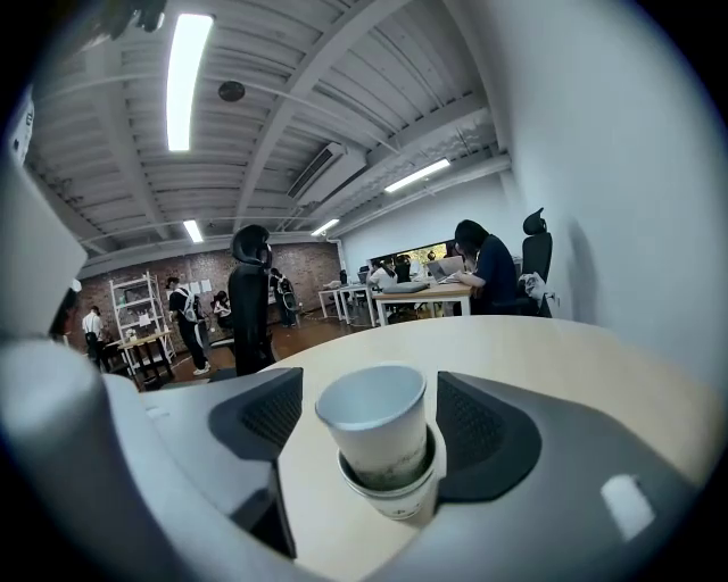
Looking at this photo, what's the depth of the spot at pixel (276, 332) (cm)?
roughly 389.1 centimetres
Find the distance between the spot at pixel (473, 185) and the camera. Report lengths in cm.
roughly 286.2 centimetres
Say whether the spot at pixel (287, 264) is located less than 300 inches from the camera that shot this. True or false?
true
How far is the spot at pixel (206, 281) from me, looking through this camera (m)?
roughly 3.646 metres
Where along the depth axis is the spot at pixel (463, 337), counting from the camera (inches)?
roughly 17.3 inches
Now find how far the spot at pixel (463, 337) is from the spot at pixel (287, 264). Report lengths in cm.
roughly 538.0 centimetres
